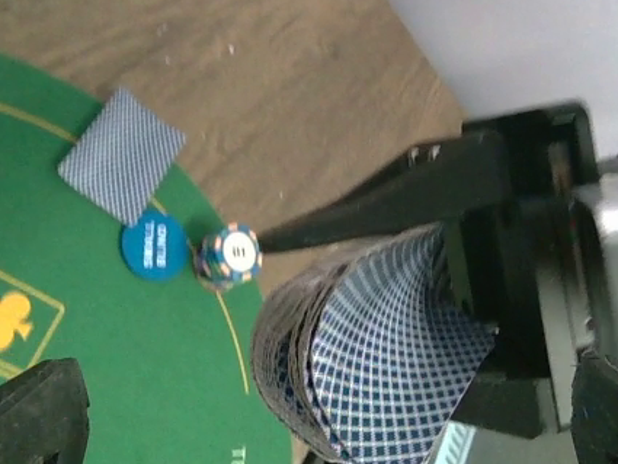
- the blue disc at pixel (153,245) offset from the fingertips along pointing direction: 264 mm
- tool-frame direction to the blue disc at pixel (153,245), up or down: down
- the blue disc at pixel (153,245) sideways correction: left: 119 mm
